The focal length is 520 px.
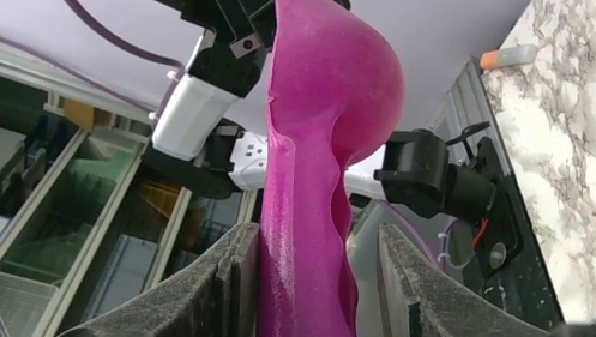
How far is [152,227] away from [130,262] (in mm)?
256

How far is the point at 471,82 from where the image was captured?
2.622 ft

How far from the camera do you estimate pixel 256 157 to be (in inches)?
25.51

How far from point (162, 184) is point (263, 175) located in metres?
2.295

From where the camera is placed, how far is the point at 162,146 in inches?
24.20

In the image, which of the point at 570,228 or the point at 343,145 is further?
the point at 570,228

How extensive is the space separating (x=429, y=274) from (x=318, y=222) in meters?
0.038

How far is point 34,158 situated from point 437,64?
8.263 feet

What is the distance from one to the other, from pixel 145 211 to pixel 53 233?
0.430 metres

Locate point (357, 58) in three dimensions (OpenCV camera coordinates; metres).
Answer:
(0.021, -0.037, 0.176)

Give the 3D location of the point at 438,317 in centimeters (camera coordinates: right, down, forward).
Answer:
(2.2, 2.3, 7.8)

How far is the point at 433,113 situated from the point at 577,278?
19.43 inches

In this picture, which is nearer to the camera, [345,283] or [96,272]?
[345,283]

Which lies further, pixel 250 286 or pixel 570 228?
pixel 570 228

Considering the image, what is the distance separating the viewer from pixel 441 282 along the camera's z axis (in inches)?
3.79

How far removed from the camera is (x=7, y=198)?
2584mm

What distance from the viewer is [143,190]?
279.4 centimetres

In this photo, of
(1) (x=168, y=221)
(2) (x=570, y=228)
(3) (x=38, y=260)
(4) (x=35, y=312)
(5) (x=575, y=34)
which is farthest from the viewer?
(1) (x=168, y=221)

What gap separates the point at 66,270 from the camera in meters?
2.331

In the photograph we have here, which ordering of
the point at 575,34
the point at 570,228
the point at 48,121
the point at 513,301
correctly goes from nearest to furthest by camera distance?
1. the point at 570,228
2. the point at 513,301
3. the point at 575,34
4. the point at 48,121

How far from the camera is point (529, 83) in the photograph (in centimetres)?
63.0

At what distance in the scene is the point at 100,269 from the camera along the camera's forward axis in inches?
93.04

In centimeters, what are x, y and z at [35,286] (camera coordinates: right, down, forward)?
(-108.6, 48.9, 224.1)
